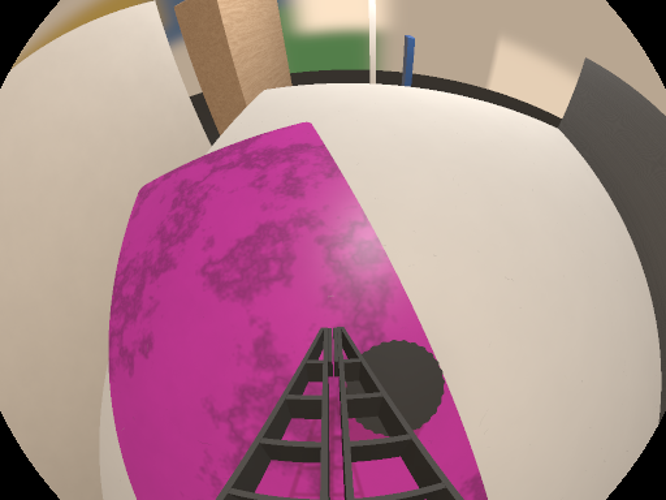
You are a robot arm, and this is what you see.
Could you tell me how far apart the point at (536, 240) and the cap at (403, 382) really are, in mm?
About 211 mm apart.
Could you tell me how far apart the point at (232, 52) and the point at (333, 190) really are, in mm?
About 918 mm apart.
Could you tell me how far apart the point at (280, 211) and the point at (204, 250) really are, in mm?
About 85 mm apart.
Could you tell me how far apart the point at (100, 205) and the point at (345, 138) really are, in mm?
About 467 mm apart.
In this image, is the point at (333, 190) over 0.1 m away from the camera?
Yes
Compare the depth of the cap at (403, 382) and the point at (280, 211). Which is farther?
The point at (280, 211) is deeper.
